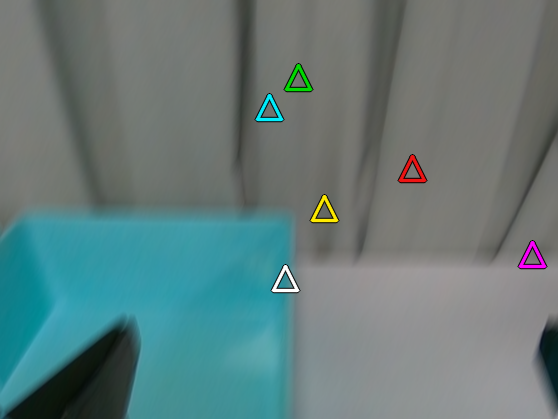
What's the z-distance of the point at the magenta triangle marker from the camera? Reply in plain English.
Somewhere near 0.553 m.

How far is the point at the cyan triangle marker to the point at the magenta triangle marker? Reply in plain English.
They're about 0.342 m apart.

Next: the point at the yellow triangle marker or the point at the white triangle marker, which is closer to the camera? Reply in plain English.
The point at the white triangle marker.

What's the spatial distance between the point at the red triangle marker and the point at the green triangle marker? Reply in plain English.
0.142 m or so.

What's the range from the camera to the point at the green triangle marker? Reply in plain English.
0.423 m from the camera.

